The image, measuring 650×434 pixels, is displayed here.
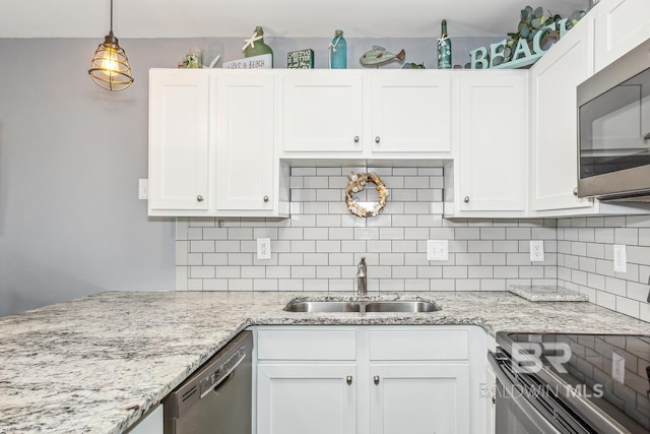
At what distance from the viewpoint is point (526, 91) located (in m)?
2.16

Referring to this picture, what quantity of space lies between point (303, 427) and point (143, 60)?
2.20 m

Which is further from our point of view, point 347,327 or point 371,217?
point 371,217

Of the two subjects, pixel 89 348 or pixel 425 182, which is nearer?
pixel 89 348

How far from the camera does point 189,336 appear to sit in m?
1.47

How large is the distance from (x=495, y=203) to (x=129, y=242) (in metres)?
2.07

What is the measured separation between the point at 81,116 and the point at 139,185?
1.78ft

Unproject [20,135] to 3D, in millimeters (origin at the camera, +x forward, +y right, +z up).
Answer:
(2508, -1806, 482)

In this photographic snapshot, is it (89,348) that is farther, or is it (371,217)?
(371,217)

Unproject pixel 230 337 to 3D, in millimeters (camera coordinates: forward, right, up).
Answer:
(1551, -349, -444)

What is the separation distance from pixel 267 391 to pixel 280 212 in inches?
34.7

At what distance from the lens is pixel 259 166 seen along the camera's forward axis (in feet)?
7.18

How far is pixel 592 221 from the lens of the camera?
81.5 inches

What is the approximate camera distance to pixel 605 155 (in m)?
1.33

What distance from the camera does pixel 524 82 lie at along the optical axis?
216 cm

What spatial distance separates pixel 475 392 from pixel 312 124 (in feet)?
4.84

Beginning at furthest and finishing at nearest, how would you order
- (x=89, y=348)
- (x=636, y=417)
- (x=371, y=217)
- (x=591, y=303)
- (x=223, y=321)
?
(x=371, y=217), (x=591, y=303), (x=223, y=321), (x=89, y=348), (x=636, y=417)

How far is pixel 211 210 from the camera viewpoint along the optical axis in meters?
2.20

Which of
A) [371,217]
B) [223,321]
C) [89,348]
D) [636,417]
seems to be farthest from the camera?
[371,217]

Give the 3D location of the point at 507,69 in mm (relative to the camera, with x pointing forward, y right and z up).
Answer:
(2176, 939, 759)

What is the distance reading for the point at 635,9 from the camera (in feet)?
4.39

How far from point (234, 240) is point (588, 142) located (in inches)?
72.0

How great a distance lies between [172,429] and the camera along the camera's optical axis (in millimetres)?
1118
